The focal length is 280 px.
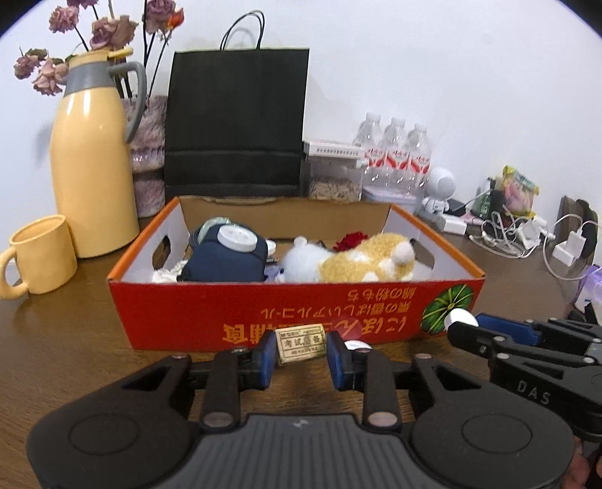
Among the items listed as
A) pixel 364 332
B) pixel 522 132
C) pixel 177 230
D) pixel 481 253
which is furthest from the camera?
pixel 522 132

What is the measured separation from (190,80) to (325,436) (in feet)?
1.762

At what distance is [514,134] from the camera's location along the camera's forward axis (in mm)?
593

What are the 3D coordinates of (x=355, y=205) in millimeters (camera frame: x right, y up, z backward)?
(82, 100, -409)

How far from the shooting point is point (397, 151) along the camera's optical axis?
55.4cm

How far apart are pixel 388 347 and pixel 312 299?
0.313 ft

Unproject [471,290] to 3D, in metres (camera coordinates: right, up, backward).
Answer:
(0.159, -0.017, -0.227)

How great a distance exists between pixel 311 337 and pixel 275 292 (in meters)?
0.049

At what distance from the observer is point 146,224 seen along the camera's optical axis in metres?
0.458

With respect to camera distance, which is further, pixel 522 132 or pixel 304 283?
pixel 522 132

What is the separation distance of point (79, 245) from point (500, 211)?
3.166 ft

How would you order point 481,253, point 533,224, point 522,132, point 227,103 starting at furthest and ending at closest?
point 522,132 → point 533,224 → point 481,253 → point 227,103

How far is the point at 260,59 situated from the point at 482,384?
526mm

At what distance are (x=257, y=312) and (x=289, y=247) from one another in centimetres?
21.6

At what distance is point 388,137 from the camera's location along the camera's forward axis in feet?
1.830

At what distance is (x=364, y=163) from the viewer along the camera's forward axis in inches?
18.98

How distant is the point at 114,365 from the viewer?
0.187 meters

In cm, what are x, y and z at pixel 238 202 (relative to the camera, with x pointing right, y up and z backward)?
(-8.8, 9.7, -37.9)

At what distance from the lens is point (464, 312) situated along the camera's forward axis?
7.73 inches

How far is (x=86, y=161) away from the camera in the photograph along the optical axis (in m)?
0.274

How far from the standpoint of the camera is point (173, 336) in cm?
20.1

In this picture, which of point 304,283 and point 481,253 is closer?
point 304,283

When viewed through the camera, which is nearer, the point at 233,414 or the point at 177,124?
the point at 233,414
